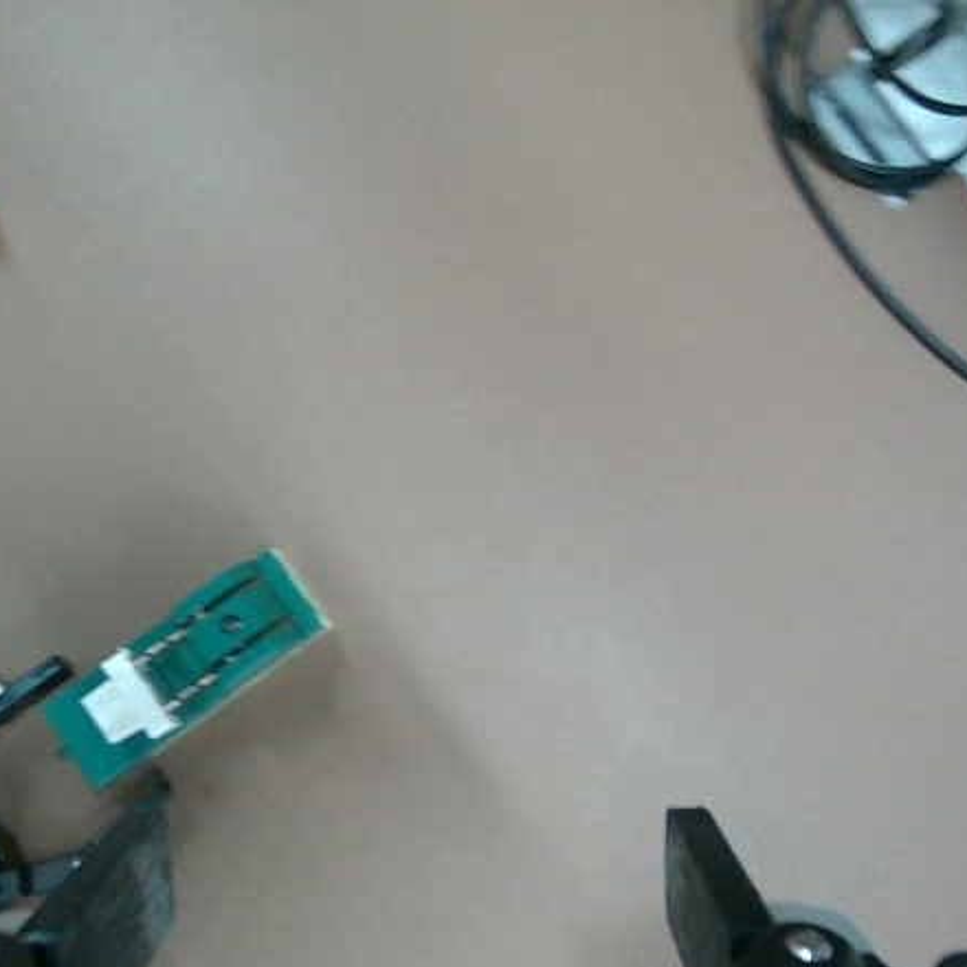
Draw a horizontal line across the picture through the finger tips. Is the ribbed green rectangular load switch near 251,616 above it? yes
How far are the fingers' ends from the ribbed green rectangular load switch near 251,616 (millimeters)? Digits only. 211
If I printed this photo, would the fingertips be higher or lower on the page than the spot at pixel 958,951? higher
